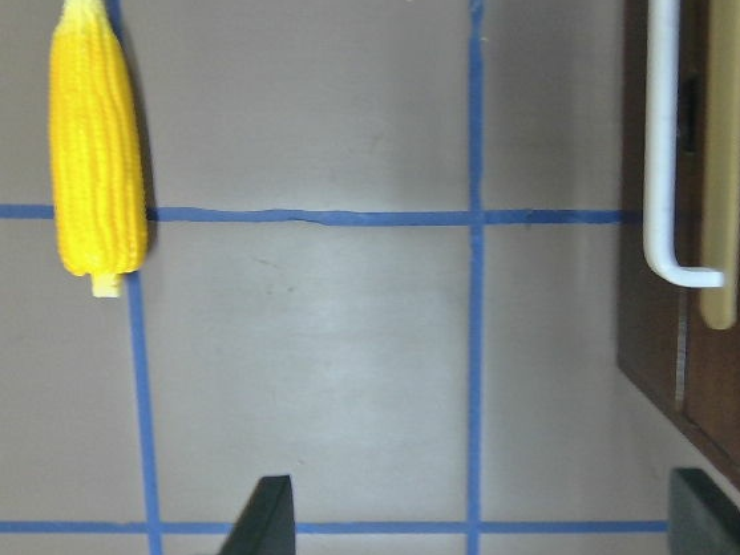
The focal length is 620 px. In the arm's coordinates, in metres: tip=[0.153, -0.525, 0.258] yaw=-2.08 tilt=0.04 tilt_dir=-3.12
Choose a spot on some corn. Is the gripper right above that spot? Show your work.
Corn: pixel (96, 159)
Where the gripper would land: (442, 293)
Error right in the image ≈ -0.201 m
Error up in the image ≈ 0.092 m
Image right, in the arm's axes = (cos(yaw), sin(yaw)) = (cos(-2.08), sin(-2.08)) = (-0.487, -0.873)
Image up, in the arm's axes = (-sin(yaw), cos(yaw)) = (0.873, -0.487)
Move = error right * image right + error up * image up = -0.201 * (-0.487, -0.873) + 0.092 * (0.873, -0.487) = (0.178, 0.131) m
Target = tip + move = (0.153, -0.525) + (0.178, 0.131) = (0.331, -0.394) m
Distance to move = sqrt(0.178^2 + 0.131^2) = 0.221 m
Lined up (within 0.02 m)? 0.221 >= 0.02, so no
